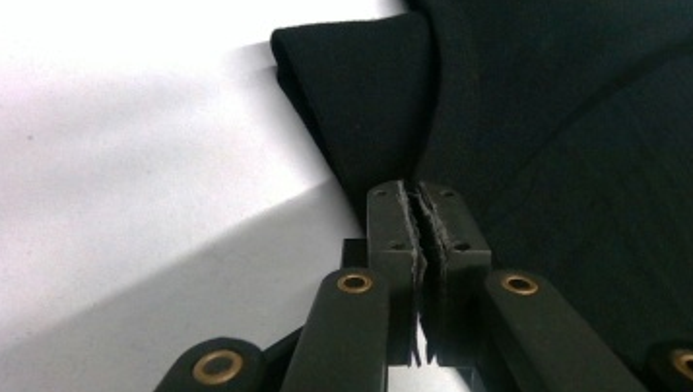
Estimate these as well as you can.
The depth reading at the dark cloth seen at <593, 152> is 18.9 centimeters.
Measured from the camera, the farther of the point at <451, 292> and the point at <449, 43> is the point at <449, 43>.
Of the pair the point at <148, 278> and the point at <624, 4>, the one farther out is the point at <624, 4>.
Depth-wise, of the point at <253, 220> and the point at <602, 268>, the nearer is the point at <253, 220>.
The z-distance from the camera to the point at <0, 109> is 10.1 centimeters.
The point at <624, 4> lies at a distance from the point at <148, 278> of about 25.9 centimeters.
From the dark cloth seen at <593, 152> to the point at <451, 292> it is 15.3 centimeters.
